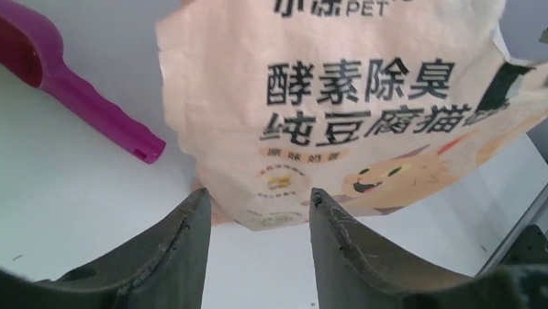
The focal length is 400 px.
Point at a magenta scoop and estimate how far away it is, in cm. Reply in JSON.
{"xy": [0, 27], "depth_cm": 30.1}
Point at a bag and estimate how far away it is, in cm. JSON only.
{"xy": [335, 60], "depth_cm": 19.0}
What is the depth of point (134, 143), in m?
0.344
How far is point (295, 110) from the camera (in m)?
0.199
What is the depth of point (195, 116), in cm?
18.8
